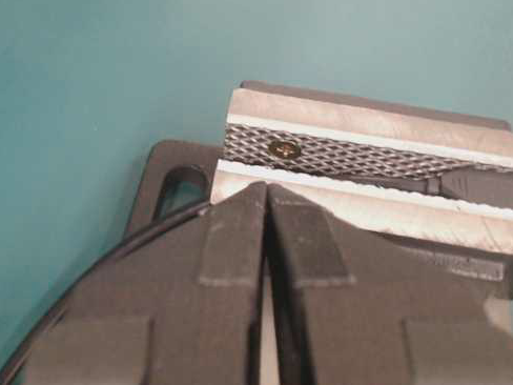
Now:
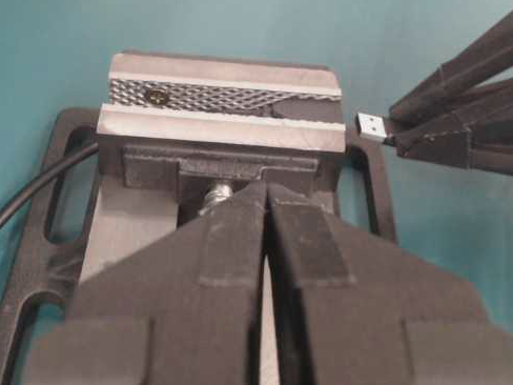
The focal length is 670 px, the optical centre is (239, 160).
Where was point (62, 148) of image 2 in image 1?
[155, 196]
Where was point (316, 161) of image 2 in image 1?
[502, 266]
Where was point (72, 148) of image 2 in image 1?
[165, 194]
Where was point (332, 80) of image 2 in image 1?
out of view
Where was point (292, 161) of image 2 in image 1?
[470, 263]
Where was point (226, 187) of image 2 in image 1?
hidden
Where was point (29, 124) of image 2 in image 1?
[115, 157]
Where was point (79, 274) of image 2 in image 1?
out of view
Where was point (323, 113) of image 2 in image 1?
[509, 194]
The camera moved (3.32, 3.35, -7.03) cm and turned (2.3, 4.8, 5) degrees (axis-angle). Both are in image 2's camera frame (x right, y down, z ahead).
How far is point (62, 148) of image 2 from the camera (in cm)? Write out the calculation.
Match in image 1: (155, 196)
Lens distortion: small
Corrected for the turn = (155, 196) rotated by (-2.3, -4.8, -5) degrees = (102, 234)
Parallax in y = 234 − 148 = 86 px
Pixels from centre = 234 − 160 = 74 px
Depth = (focal length × move down − pixels from centre × move ahead) / parallax = (670 × 3.35 − 74 × (-7.03)) / 86 = (2244.5 − (-520.22)) / 86 = 2764.72 / 86 = 32.1 cm
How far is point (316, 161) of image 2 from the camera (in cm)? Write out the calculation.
Match in image 1: (502, 266)
Lens distortion: small
Corrected for the turn = (502, 266) rotated by (-2.3, -4.8, -5) degrees = (450, 270)
Parallax in x = 450 − 316 = 134 px
Pixels from centre = 450 − 239 = 211 px
Depth = (focal length × move right − pixels from centre × move ahead) / parallax = (670 × 3.32 − 211 × (-7.03)) / 134 = (2224.4 − (-1483.33)) / 134 = 3707.73 / 134 = 27.7 cm
